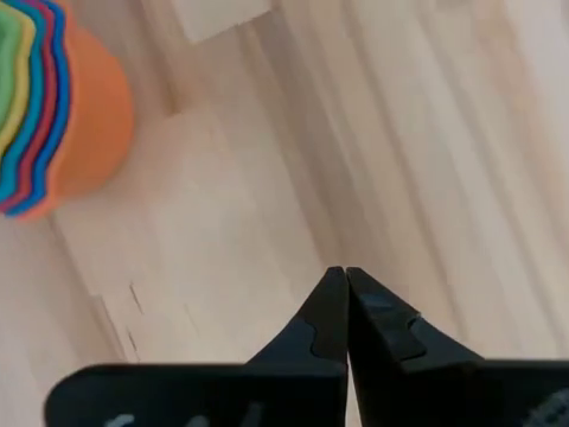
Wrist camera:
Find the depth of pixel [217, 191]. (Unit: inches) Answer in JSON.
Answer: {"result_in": 7.3}
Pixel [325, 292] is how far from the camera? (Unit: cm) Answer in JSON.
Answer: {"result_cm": 8.6}
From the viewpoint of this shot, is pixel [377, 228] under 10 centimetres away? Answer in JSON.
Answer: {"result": false}
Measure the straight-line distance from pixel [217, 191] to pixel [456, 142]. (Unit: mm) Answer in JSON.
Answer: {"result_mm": 114}
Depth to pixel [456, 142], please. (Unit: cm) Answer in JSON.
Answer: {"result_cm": 17.2}
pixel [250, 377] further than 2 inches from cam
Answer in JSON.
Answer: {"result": false}
